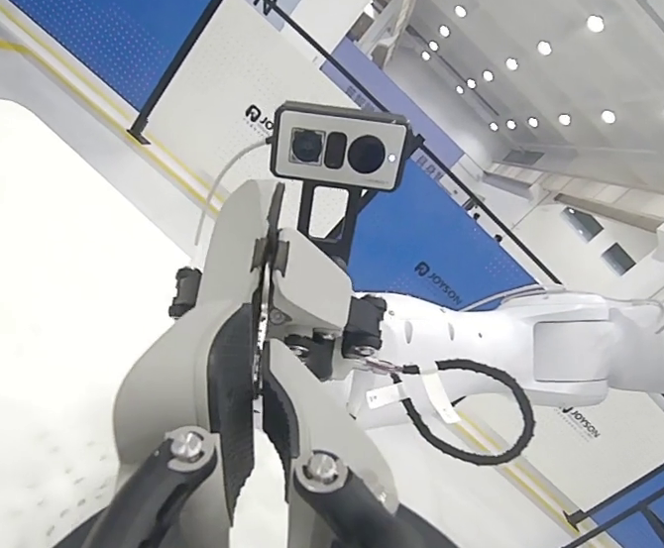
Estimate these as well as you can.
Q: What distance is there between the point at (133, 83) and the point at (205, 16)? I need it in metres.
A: Roughly 0.61 m.
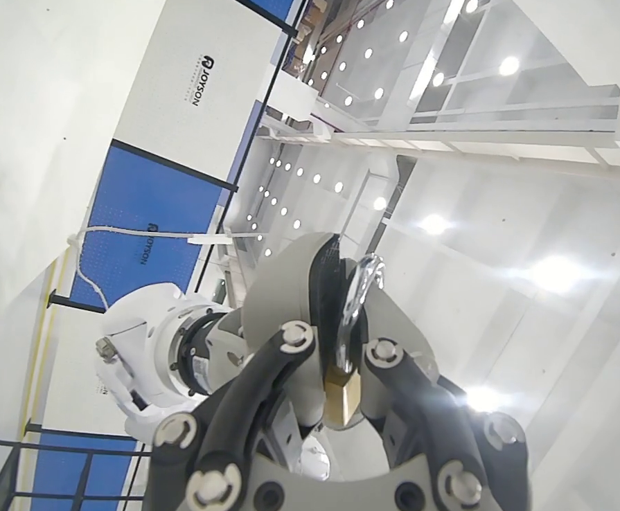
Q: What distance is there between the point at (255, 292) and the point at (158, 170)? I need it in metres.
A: Roughly 2.62 m.
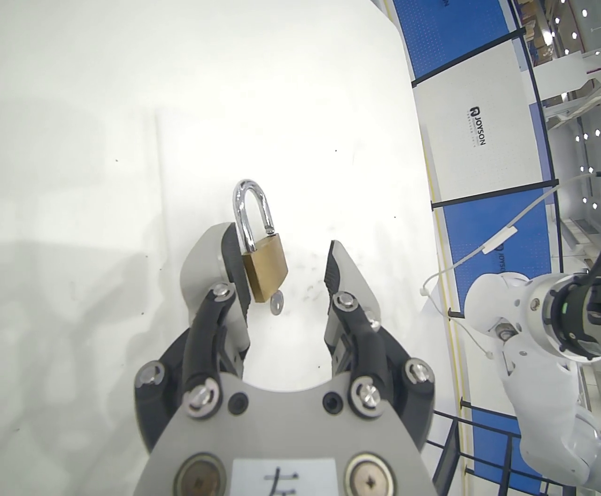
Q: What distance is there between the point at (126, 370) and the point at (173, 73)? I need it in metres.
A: Roughly 0.17 m.
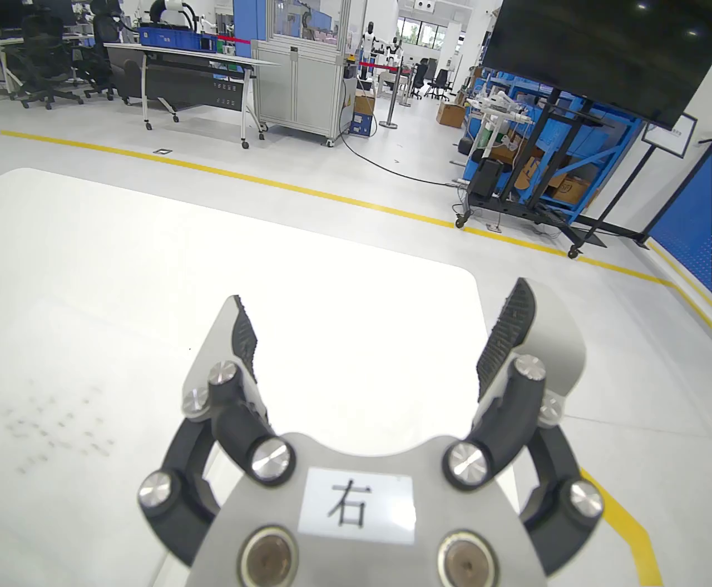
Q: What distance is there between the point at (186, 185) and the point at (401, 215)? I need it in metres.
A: Roughly 1.70 m.
